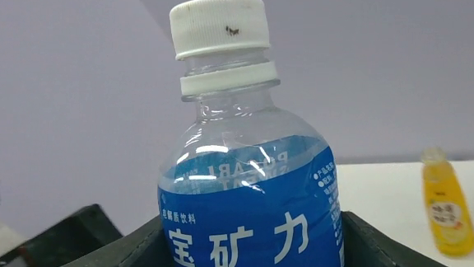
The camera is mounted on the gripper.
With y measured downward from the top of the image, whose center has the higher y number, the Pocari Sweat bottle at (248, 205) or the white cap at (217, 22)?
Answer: the Pocari Sweat bottle
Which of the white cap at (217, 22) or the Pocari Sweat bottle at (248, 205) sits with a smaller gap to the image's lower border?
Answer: the Pocari Sweat bottle
